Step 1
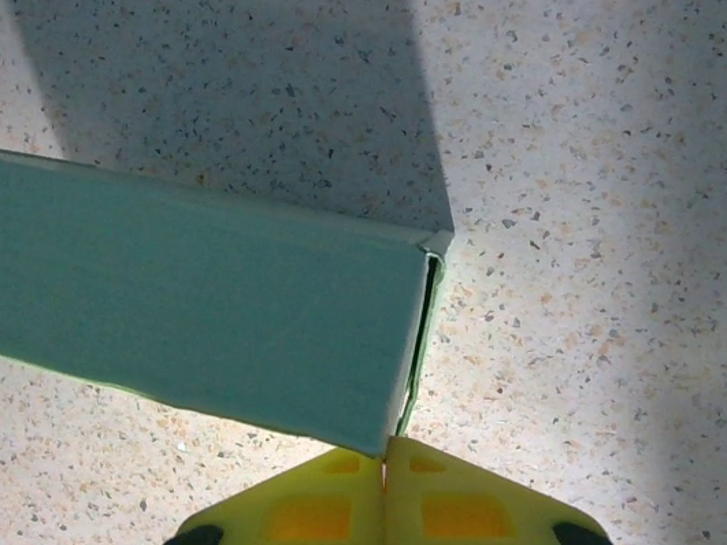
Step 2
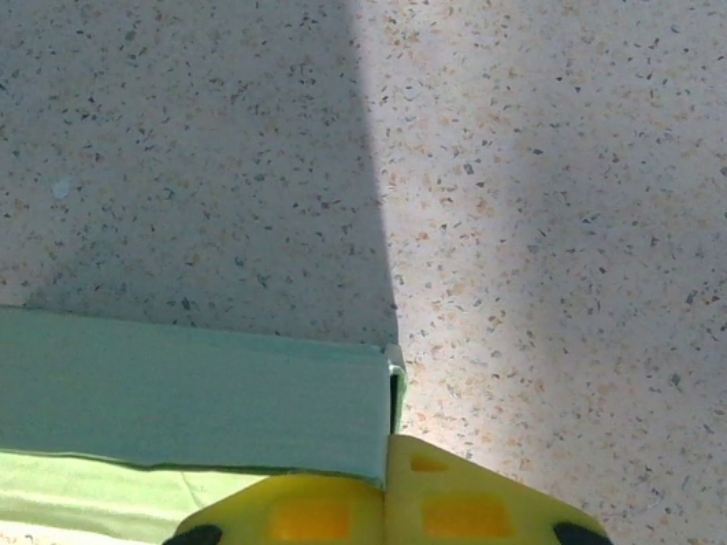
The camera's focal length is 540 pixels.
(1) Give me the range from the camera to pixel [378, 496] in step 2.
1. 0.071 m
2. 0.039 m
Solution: 1
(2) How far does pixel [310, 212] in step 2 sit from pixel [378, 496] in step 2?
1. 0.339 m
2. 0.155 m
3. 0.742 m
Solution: 2
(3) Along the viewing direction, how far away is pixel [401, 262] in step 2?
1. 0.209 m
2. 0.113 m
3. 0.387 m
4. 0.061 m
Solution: 1
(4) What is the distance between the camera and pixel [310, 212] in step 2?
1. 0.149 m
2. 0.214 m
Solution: 2
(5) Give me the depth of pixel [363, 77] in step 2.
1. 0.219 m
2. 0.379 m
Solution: 1
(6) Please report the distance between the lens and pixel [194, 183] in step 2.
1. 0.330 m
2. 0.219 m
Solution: 2
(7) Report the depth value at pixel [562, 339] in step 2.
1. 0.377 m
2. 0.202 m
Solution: 2
